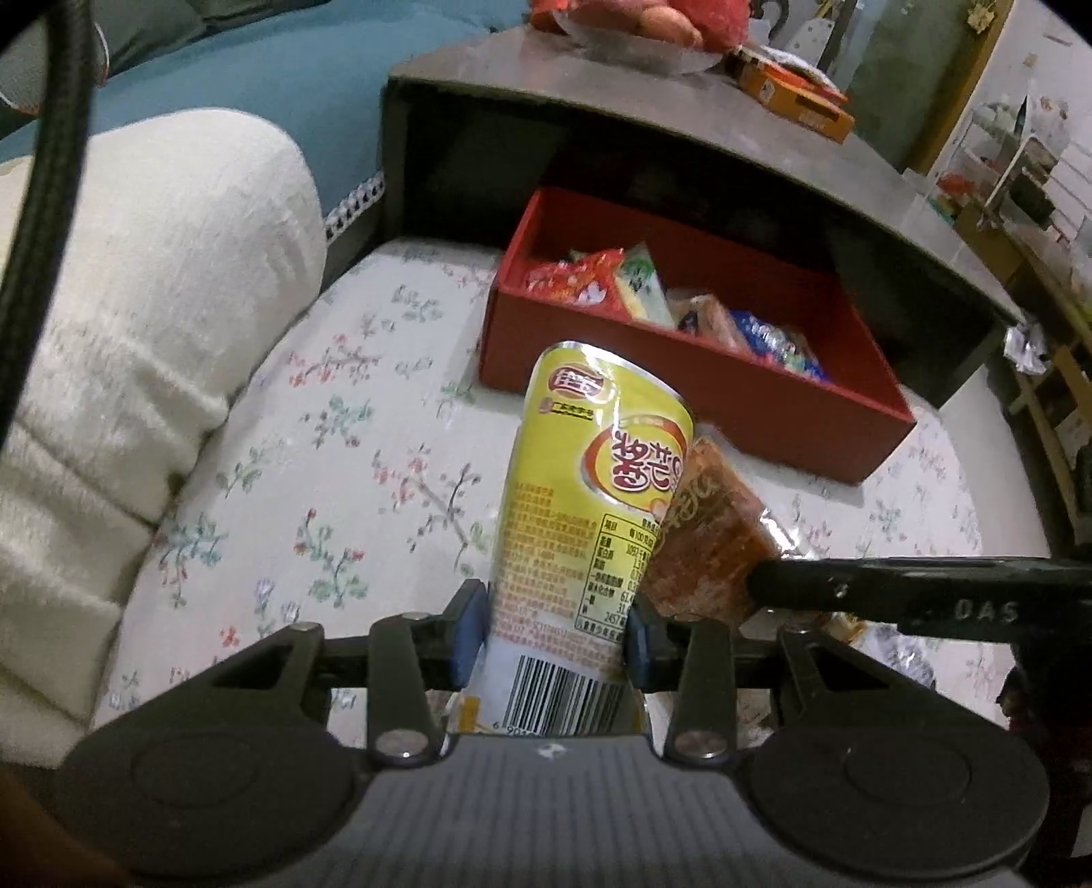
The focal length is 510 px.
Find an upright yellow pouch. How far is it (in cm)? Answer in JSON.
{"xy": [594, 479], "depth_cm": 13.3}
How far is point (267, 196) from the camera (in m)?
0.21
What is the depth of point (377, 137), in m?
0.32
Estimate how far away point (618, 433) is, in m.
0.14
